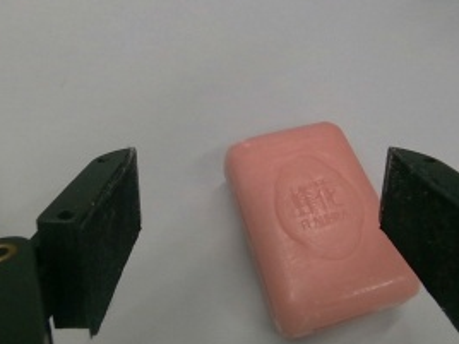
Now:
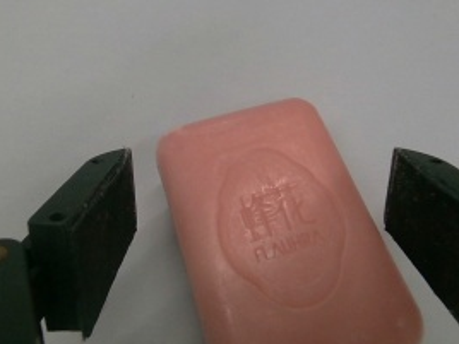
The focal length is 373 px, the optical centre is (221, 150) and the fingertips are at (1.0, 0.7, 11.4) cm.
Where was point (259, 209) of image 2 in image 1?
[304, 195]
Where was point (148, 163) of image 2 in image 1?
[219, 164]
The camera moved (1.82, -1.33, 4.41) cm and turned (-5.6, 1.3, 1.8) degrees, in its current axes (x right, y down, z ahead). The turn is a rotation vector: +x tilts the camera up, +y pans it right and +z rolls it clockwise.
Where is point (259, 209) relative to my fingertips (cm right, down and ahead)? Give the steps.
Same point in image 1: (304, 195)
Lens distortion: small
Without the rotation = (304, 195) rotated by (5.6, -1.3, -1.8) degrees = (295, 156)
Parallax in y = 156 − 209 = -53 px
Pixels from centre = 156 − 150 = 6 px
Depth = (focal length × move down − pixels from centre × move ahead) / parallax = (373 × (-1.33) − 6 × 4.41) / (-53) = (-496.09 − 26.46) / (-53) = -522.55 / (-53) = 9.9 cm
Right of the camera = (x − centre x) × depth / focal length = (259 − 221) × 9.9 / 373 = 1.0 cm
Down from the camera = (y − centre y) × depth / focal length = (209 − 150) × 9.9 / 373 = 1.6 cm
Offset = (right, down, depth) − fingertips = (1.0, 1.6, 9.9) − (1.0, 0.7, 11.4) = (0.0, 0.9, -1.5) cm
Is that point where the fingertips would close? yes
